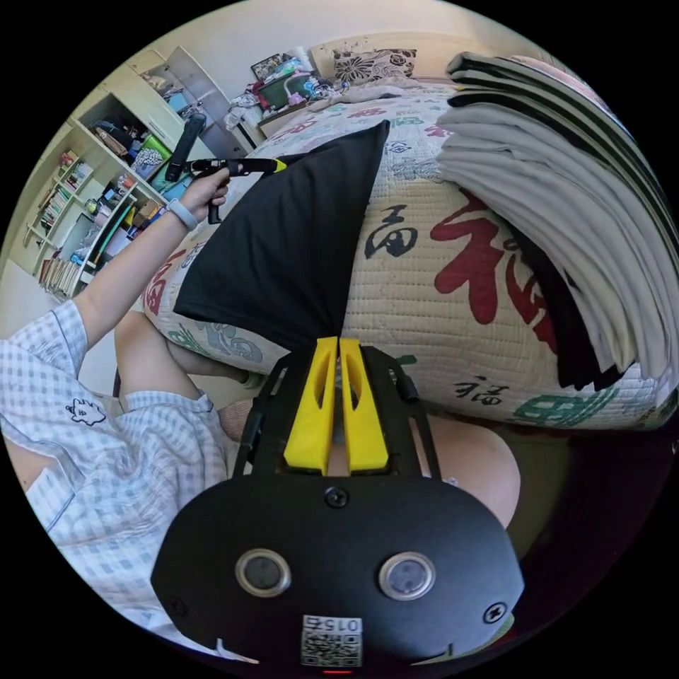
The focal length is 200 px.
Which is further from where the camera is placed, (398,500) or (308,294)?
(308,294)

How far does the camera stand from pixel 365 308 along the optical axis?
17.0cm

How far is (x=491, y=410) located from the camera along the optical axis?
182mm

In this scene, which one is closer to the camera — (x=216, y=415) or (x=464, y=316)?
(x=464, y=316)

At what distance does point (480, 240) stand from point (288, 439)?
21.1 centimetres

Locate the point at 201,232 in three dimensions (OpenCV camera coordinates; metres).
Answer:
(-0.321, -0.257, 0.354)

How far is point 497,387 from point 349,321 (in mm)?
154

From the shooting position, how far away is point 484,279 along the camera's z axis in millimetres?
132

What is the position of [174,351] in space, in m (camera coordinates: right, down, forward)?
(-0.434, 0.022, 0.415)

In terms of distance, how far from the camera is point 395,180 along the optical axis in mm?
198

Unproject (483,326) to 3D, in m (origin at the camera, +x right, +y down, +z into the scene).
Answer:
(0.112, -0.013, 0.131)

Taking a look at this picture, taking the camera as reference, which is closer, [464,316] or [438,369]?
[464,316]

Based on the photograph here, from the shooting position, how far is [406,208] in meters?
0.179

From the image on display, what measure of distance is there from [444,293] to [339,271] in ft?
0.313

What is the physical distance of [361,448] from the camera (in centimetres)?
6.1

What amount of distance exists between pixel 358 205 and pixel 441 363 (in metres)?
0.182

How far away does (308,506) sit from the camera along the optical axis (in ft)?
0.135

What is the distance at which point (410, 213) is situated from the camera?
0.575 feet

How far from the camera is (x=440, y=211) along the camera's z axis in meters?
0.165

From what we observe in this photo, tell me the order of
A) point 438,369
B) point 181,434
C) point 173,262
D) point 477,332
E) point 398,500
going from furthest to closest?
point 173,262, point 181,434, point 438,369, point 477,332, point 398,500

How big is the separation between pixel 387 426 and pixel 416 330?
107 millimetres

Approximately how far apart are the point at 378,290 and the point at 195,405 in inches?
17.89

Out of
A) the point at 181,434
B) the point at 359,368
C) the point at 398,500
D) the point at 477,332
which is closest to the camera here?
the point at 398,500
